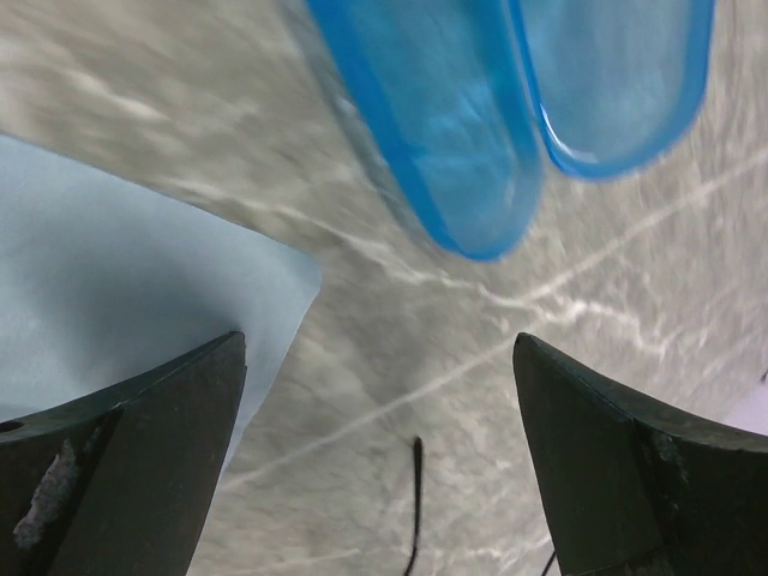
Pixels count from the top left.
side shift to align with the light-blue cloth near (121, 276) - 6.7 cm to the left
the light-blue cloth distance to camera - 12.5 cm
